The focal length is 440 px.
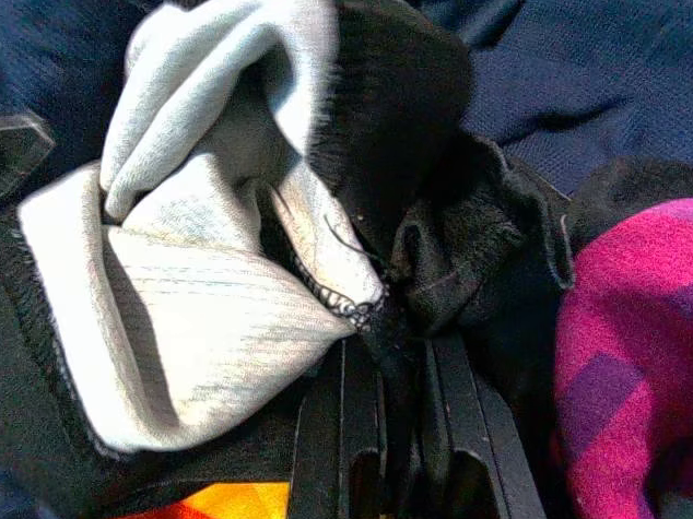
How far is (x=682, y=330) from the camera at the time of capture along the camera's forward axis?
0.063 m

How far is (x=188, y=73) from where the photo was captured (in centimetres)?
6.5

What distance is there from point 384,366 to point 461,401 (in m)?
0.014

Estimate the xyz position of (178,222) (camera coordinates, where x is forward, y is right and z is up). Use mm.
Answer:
(72, -28, 6)

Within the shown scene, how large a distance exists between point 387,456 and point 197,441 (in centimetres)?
3.1

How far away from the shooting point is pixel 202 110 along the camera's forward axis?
0.066 meters

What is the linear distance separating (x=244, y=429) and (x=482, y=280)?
4.9 centimetres

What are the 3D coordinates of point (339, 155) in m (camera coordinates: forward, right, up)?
(0.065, -0.001, 0.015)

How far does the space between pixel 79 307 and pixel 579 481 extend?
83mm

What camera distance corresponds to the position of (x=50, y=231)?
0.071 metres

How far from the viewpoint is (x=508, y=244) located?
72 millimetres

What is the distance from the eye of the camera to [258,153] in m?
0.076

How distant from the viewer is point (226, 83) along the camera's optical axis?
6.4 centimetres

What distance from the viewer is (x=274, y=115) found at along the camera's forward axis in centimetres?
6.5

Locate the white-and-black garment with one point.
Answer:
(215,304)
